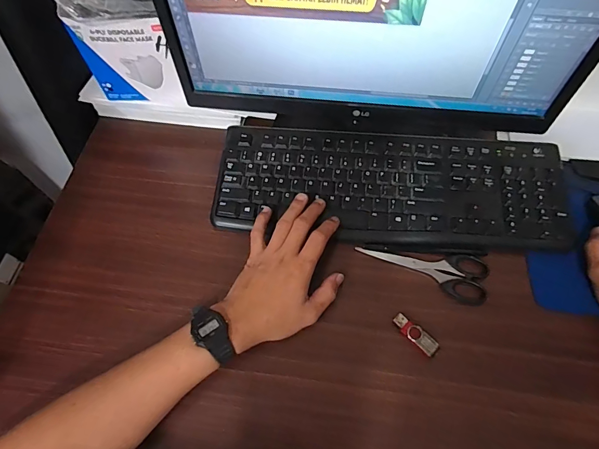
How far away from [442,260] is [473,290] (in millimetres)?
48

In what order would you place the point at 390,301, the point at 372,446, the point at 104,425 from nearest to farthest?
1. the point at 104,425
2. the point at 372,446
3. the point at 390,301

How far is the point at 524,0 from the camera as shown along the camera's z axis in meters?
0.32

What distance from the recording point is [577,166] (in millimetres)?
507

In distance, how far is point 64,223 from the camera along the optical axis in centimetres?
47.5

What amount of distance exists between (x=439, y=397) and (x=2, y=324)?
48.8cm

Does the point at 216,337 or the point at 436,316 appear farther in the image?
the point at 436,316

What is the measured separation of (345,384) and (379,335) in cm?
6.4

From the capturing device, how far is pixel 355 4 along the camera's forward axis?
0.34m

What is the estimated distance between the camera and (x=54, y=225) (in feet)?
1.56

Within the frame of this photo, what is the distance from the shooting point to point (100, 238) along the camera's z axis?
0.47m

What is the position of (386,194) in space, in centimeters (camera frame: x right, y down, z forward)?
(11.0, -3.9, 46.5)

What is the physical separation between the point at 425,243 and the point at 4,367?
494mm

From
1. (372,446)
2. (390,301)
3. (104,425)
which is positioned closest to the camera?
(104,425)

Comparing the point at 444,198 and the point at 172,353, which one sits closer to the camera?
the point at 172,353

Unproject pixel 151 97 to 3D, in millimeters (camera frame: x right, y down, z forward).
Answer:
(-211, -180, 520)

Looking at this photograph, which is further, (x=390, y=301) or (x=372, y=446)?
(x=390, y=301)

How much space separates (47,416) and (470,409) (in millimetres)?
391

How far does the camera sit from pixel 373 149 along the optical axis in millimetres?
490

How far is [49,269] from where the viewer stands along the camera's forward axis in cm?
45.3

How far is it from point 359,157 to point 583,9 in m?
0.26

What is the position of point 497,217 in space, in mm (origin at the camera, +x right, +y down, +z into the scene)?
(245, -9, 452)

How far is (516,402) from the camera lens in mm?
371
